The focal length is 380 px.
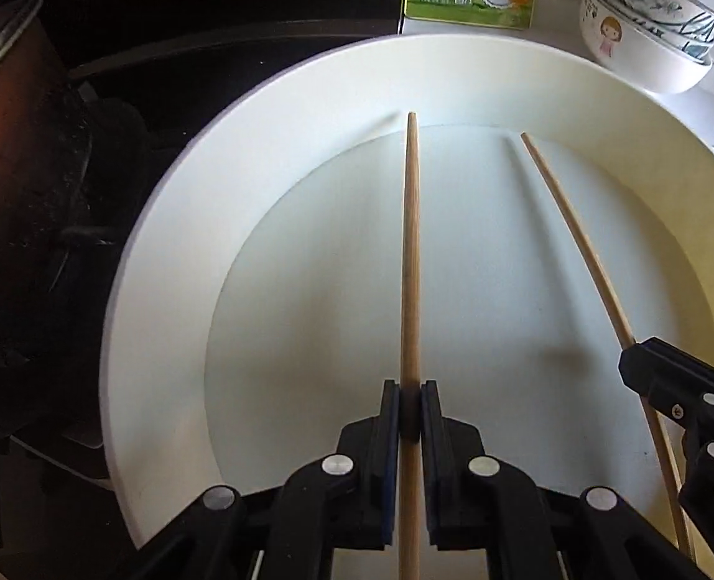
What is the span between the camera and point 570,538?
5.7 cm

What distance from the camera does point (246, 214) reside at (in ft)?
0.54

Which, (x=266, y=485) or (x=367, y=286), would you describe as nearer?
(x=266, y=485)

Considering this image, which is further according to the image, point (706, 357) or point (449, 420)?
point (706, 357)

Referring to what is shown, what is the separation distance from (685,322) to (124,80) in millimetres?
482

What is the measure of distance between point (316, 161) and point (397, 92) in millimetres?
53

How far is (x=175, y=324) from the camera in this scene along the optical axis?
0.13m

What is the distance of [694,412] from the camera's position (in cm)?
7.6

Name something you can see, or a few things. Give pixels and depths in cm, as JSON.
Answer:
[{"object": "chopstick", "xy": [412, 253], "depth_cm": 15.0}, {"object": "large white plate", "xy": [161, 264], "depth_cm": 12.0}]

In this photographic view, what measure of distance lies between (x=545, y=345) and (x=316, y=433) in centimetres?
9.9

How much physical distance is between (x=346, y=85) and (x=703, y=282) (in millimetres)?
218

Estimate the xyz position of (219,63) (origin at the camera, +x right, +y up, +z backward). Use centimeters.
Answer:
(-12.4, 19.2, -27.1)

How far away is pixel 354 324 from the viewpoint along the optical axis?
0.15 metres

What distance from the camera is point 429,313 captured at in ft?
0.50

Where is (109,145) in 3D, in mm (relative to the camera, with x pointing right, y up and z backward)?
(-141, 79, -169)

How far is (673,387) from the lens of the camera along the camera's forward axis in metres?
0.09

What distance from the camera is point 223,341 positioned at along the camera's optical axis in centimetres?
15.2

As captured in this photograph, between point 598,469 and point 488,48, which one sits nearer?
point 598,469
